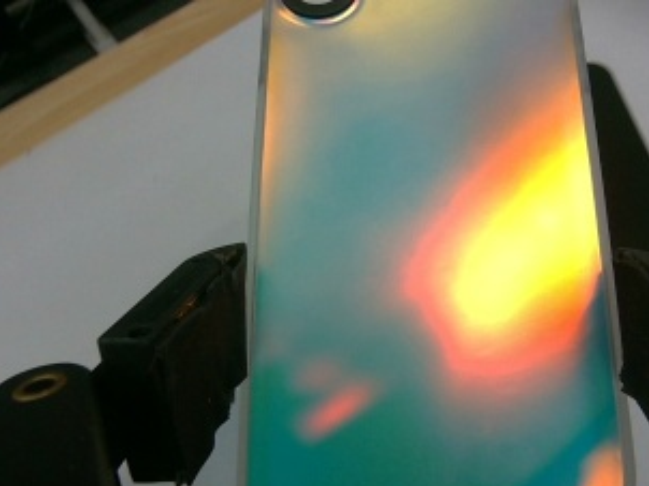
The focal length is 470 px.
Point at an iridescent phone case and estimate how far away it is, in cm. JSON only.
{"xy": [435, 267], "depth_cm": 8.2}
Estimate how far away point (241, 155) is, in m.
0.270
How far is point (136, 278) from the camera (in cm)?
23.6
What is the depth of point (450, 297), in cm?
8.1
